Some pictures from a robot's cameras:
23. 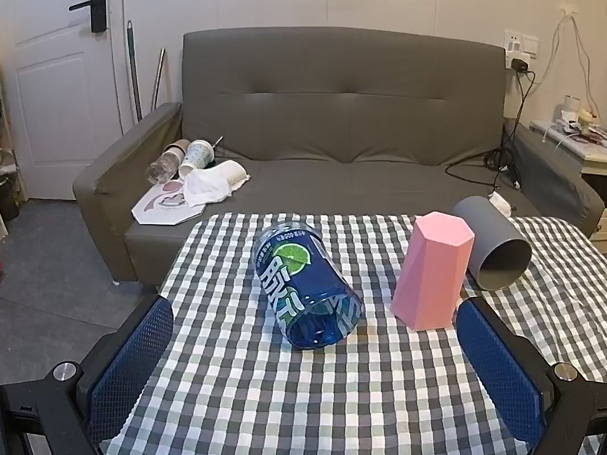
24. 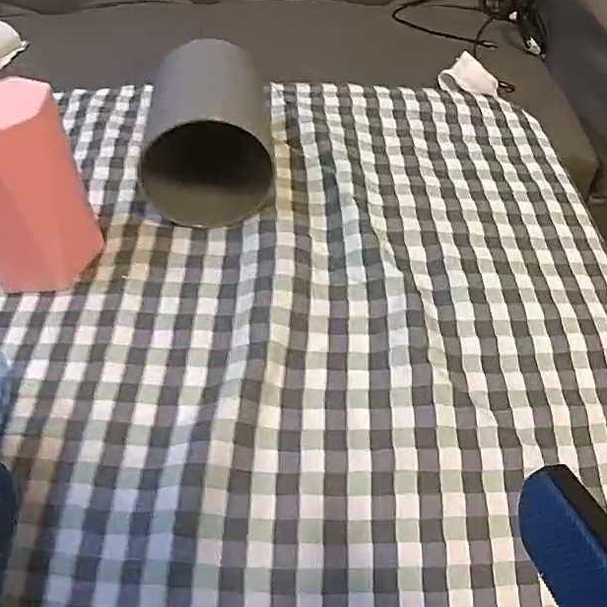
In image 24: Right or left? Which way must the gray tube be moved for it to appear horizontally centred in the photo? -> Right
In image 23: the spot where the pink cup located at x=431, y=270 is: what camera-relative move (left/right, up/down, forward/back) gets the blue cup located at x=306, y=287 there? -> Right by 0.101 m, up by 0.008 m and forward by 0.010 m
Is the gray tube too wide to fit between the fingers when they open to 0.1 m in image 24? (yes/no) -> No
